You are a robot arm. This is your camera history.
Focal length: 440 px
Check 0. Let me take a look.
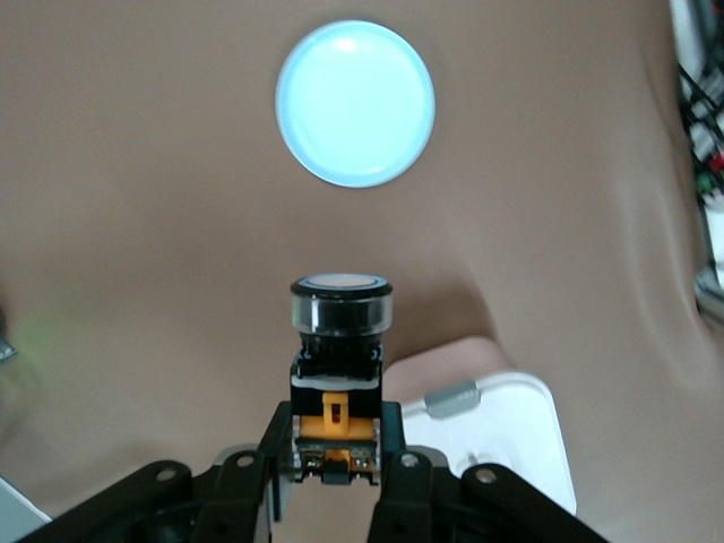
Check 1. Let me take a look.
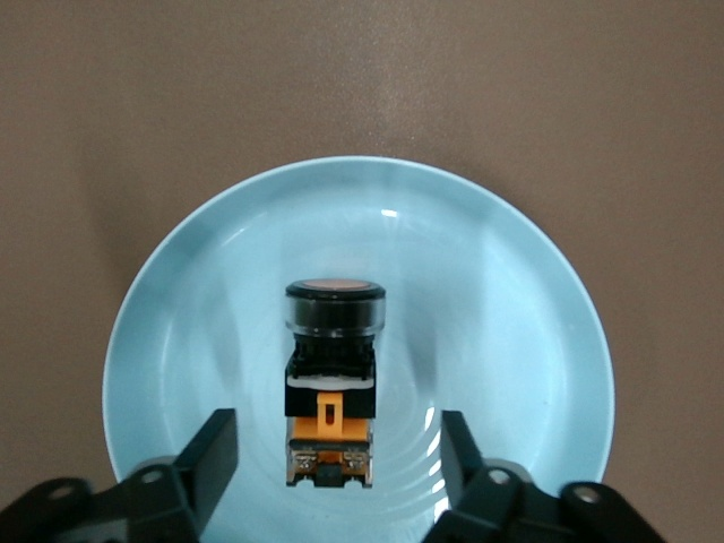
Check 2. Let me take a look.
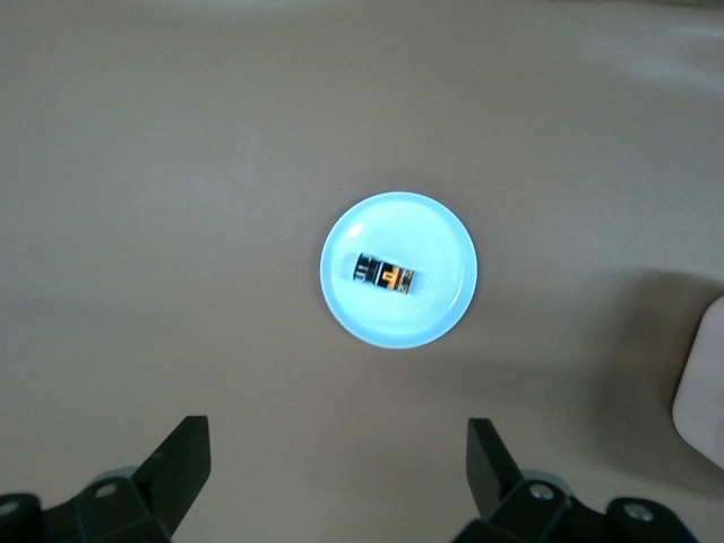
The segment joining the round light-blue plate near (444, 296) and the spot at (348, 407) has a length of 183 mm.
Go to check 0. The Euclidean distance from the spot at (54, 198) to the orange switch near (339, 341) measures 590 mm.
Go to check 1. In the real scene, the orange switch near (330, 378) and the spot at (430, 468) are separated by 71 mm, point to point.
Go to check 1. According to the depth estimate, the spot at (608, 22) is 159 mm from the camera.
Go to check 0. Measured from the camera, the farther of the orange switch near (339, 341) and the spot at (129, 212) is the spot at (129, 212).
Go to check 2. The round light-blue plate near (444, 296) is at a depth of 532 mm.
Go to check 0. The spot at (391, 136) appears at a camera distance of 548 mm.
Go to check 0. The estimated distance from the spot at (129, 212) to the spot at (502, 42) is 514 mm.
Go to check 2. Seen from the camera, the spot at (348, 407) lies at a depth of 552 mm.
